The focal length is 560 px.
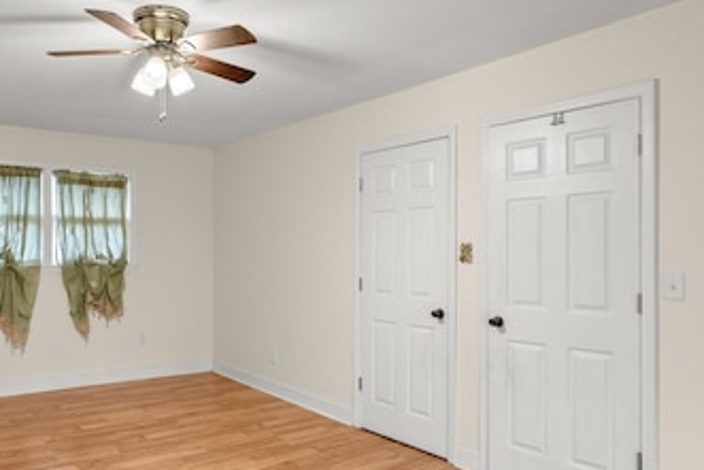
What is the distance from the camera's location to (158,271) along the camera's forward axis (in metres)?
5.77

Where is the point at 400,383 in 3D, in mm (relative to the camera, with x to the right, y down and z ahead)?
(306, 1081, 4242)

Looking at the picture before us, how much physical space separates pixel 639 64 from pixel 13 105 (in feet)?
13.8

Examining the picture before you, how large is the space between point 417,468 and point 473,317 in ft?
3.38

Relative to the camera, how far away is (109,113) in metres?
4.48

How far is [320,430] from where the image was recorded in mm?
4383

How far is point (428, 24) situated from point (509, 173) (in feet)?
3.57

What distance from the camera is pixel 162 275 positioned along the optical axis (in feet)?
19.0

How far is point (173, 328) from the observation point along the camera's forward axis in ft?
19.3

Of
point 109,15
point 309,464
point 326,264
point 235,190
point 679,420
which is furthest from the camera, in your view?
point 235,190

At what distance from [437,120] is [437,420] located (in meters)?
2.04

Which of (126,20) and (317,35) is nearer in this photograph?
(126,20)

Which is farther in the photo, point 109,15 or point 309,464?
point 309,464

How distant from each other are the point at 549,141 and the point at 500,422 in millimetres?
1694

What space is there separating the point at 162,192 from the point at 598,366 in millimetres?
4336

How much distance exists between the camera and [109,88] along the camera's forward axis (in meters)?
3.75

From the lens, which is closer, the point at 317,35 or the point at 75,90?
the point at 317,35

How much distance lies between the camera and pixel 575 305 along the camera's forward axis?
336cm

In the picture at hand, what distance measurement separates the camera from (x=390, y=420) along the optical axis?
4316 mm

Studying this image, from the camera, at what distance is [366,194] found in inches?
177

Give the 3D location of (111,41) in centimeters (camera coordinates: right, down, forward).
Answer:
(-136, -109, 295)

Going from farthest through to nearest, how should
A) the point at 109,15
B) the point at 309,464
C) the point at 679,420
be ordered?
1. the point at 309,464
2. the point at 679,420
3. the point at 109,15

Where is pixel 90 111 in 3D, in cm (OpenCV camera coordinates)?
(-220, -103, 437)
